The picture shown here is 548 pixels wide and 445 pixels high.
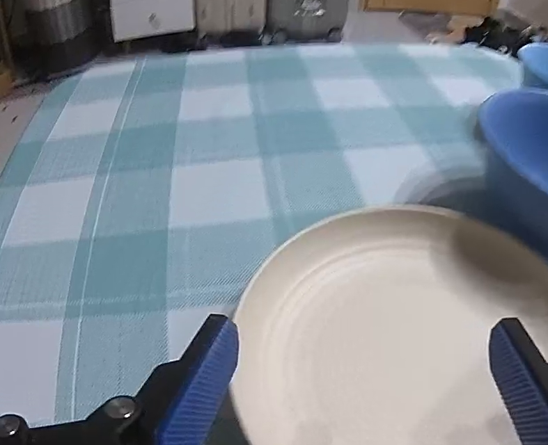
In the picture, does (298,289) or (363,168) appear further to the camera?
(363,168)

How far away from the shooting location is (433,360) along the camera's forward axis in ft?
0.820

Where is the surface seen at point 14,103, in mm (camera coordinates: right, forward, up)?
(-1329, 1783, 558)

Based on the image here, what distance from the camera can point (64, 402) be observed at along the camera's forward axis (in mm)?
240

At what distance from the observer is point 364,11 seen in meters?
2.661

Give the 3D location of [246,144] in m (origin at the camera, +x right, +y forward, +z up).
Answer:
(-0.031, 0.449, 0.083)

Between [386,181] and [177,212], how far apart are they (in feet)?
0.647

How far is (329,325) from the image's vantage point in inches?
10.57

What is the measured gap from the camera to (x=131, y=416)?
0.245 feet

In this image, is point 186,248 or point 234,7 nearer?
point 186,248

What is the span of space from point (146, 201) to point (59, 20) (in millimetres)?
1970

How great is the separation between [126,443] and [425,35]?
2.741 m

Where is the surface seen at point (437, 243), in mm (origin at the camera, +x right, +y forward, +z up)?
(120, 298, -16)

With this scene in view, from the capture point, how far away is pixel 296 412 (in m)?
0.228

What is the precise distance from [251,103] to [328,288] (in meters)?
0.311

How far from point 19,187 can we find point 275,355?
0.346 meters

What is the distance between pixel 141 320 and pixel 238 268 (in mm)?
84

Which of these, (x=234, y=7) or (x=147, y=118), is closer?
(x=147, y=118)

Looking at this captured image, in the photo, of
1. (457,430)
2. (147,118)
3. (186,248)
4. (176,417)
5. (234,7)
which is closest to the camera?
(176,417)

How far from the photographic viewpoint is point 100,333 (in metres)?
0.281

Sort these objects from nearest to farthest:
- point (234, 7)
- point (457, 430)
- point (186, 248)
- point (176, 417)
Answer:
point (176, 417)
point (457, 430)
point (186, 248)
point (234, 7)

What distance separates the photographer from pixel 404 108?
50.6cm

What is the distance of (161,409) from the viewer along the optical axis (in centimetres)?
7.8
